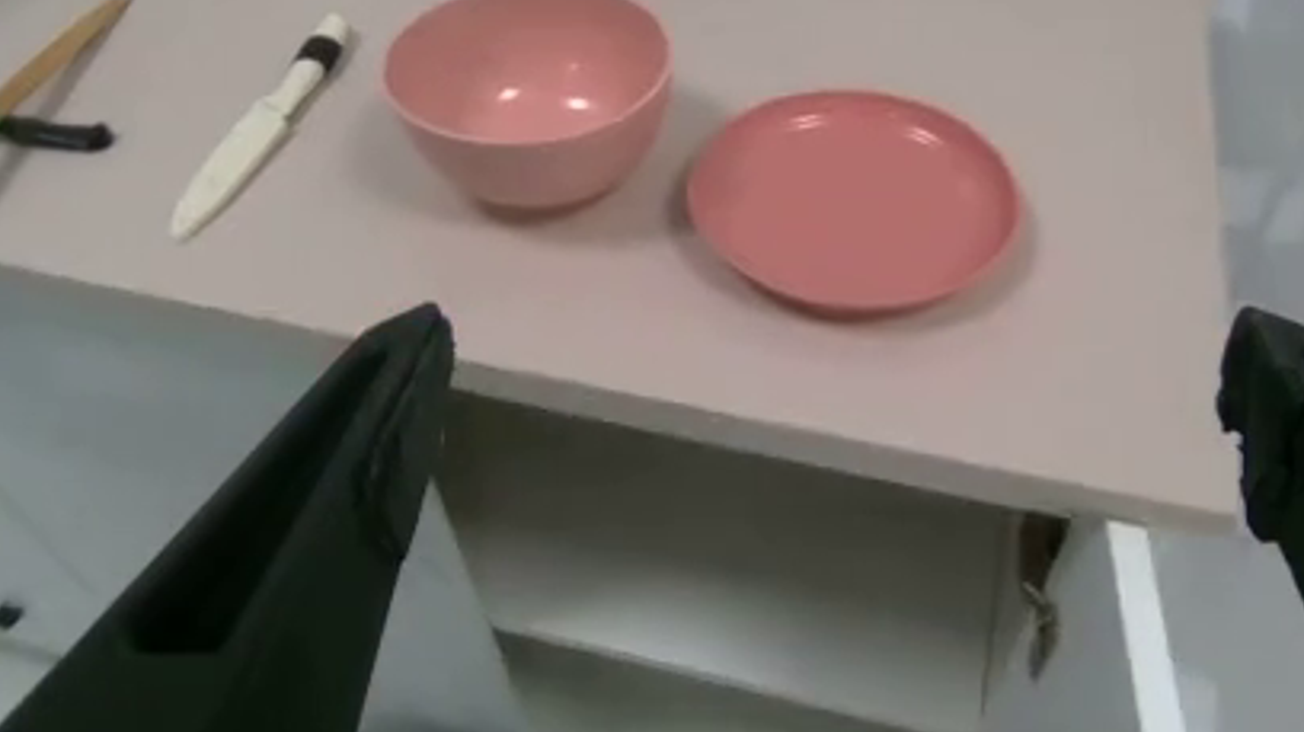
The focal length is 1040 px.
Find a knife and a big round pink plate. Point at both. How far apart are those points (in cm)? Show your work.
Knife: at (247, 145), depth ≈ 57.8 cm
Big round pink plate: at (851, 190), depth ≈ 56.4 cm
Difference in the image plane ≈ 33.6 cm
Depth difference = 57.8 - 56.4 = 1.4 cm
Total distance = √(difference in the image plane² + depth difference²) = √(33.6² + 1.4²) = 33.6 cm
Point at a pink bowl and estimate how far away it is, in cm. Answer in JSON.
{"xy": [532, 62], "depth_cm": 58.1}
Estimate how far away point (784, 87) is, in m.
0.62
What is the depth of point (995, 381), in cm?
48.0
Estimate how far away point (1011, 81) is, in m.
0.63
